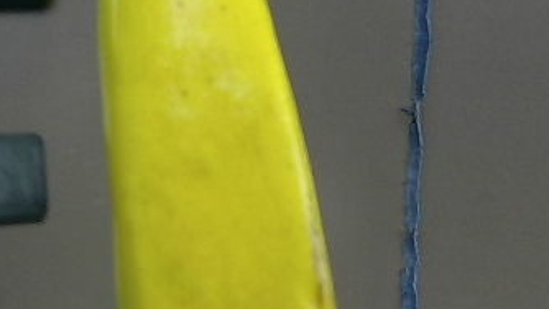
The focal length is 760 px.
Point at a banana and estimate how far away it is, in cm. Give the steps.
Position in the image: (222, 272)
Opposite edges: (113, 207), (310, 181)
Apparent span = sqrt((310 - 113)^2 + (207 - 181)^2) = 199 px
True span ≈ 3.2 cm
Depth = focal length * true span / apparent span = 760 * 3.2 / 199 = 12.2 cm
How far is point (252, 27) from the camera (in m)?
0.13
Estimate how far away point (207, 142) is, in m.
0.12
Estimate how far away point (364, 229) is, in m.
0.39
